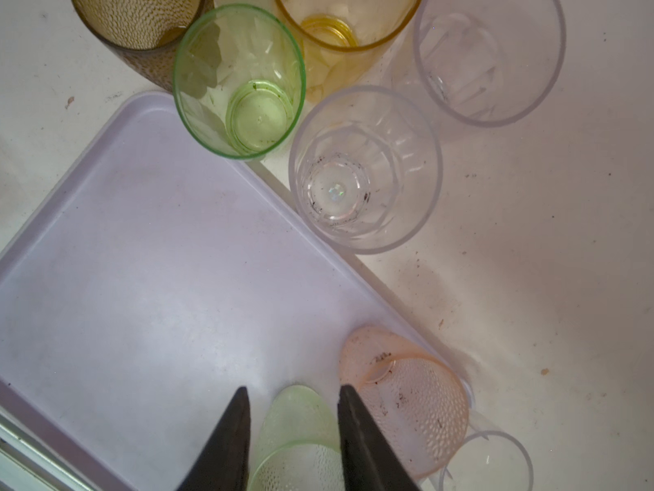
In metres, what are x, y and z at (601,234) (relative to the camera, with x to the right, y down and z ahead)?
(0.251, -0.010, 0.290)

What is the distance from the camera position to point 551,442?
0.964 feet

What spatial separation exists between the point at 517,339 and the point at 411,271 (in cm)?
12.0

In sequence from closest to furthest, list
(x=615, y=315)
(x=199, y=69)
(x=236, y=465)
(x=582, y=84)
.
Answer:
1. (x=236, y=465)
2. (x=199, y=69)
3. (x=582, y=84)
4. (x=615, y=315)

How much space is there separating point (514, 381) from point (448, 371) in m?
0.15

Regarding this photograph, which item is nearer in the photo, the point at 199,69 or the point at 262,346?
the point at 199,69

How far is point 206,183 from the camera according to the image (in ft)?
0.72

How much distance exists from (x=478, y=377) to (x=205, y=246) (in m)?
0.27

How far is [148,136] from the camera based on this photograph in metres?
0.21

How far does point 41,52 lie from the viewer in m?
0.19

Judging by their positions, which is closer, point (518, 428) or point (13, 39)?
point (13, 39)

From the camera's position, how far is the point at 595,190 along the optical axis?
11.26 inches

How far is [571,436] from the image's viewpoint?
297 millimetres

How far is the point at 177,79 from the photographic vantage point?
0.468 ft

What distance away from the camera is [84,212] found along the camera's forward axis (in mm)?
204

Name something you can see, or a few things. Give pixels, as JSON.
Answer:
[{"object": "yellow glass", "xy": [342, 20]}, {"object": "brown glass", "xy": [133, 25]}, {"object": "pale green glass", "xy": [296, 433]}]

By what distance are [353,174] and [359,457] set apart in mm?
200

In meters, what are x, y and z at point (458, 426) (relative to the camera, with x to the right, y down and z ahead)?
(0.083, 0.109, 0.190)
